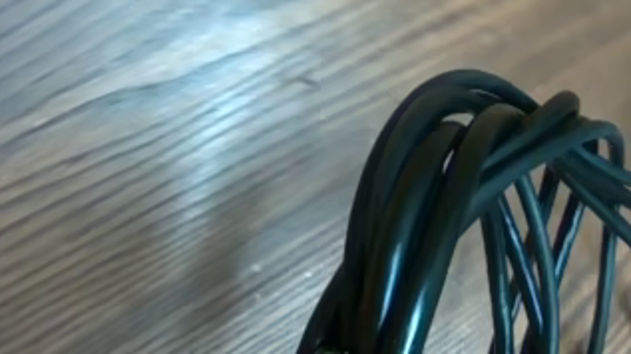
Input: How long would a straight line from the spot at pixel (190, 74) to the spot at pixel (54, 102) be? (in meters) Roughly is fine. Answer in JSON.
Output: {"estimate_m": 0.04}
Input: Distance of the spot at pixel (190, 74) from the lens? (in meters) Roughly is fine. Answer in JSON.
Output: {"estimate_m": 0.23}
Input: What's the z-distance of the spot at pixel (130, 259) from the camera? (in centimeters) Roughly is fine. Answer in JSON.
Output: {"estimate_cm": 23}
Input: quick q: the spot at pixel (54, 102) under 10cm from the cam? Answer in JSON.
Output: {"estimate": false}
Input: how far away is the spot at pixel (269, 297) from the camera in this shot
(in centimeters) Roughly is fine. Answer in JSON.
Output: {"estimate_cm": 24}
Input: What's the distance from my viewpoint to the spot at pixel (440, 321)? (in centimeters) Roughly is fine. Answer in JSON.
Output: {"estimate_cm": 26}
